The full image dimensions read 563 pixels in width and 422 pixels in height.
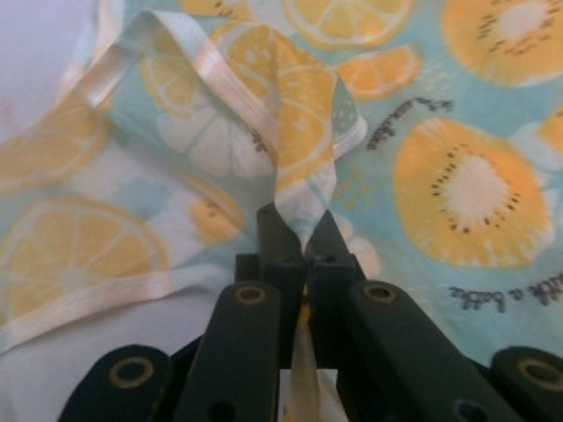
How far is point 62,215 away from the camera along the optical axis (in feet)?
0.321

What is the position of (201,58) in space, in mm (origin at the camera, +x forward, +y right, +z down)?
(104, -22, -42)

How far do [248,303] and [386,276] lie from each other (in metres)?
0.053

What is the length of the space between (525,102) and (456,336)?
0.078 m

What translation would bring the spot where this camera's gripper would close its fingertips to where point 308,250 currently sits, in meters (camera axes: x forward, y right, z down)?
(-0.028, 0.005, 0.000)

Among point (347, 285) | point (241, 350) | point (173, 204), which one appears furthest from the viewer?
point (173, 204)

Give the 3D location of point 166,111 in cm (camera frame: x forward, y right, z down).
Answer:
(10.4, -3.2, -2.8)

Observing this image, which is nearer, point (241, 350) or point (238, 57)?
point (241, 350)

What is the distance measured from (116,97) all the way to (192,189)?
0.116 feet

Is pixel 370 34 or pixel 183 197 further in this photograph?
pixel 370 34

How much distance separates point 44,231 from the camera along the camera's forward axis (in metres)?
0.095

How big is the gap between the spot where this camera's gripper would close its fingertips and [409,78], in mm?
68

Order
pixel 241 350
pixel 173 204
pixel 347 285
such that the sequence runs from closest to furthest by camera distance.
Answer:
pixel 241 350, pixel 347 285, pixel 173 204

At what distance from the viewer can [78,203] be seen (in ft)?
0.329

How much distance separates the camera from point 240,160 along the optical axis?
0.100 metres

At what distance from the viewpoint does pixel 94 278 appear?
0.092 m

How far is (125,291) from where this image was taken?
0.297ft

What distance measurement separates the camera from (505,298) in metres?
0.105

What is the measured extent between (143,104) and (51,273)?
0.051 metres

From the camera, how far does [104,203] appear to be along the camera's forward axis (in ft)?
0.330

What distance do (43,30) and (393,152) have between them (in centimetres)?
14.0

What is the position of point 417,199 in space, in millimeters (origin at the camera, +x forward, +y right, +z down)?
(115, 40, -3)

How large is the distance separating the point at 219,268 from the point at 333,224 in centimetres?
3.0

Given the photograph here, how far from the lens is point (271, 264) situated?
0.261ft

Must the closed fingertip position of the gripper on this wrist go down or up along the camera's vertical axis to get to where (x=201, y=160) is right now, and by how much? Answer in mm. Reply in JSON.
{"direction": "up", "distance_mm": 22}

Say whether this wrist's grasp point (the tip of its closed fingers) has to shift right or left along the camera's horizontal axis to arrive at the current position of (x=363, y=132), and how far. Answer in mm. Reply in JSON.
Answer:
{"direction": "right", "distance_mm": 20}
